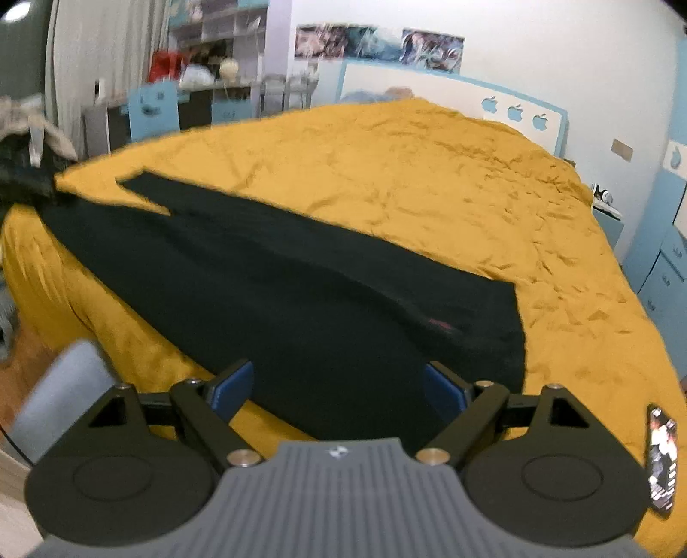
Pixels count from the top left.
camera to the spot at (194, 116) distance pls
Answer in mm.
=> 1996 millimeters
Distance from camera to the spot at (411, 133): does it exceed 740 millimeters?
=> yes
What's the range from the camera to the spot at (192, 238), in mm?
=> 419 millimeters
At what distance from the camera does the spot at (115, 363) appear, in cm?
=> 29.4 centimeters
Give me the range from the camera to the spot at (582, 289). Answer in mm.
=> 461 millimeters
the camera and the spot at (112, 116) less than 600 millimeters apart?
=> no
